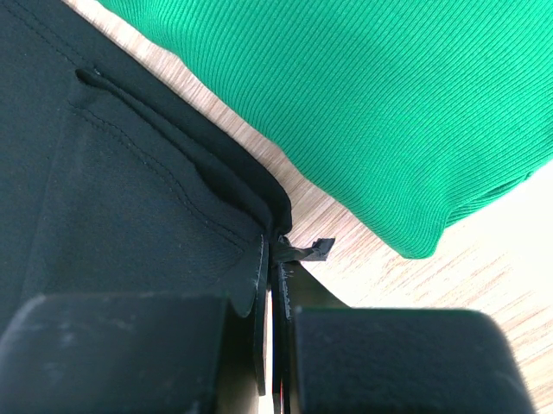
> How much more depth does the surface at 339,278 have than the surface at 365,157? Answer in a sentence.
Subtracting the depth of the surface at 365,157 from that of the surface at 339,278 gives 2.0 inches.
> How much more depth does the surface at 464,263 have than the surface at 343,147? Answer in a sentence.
Subtracting the depth of the surface at 343,147 from that of the surface at 464,263 gives 1.5 inches.
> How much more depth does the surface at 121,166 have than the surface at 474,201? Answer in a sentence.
Subtracting the depth of the surface at 474,201 from that of the surface at 121,166 gives 1.4 inches.
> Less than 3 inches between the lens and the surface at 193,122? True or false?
false
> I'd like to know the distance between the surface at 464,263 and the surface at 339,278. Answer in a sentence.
The estimated distance from the surface at 339,278 to the surface at 464,263 is 2.3 inches.
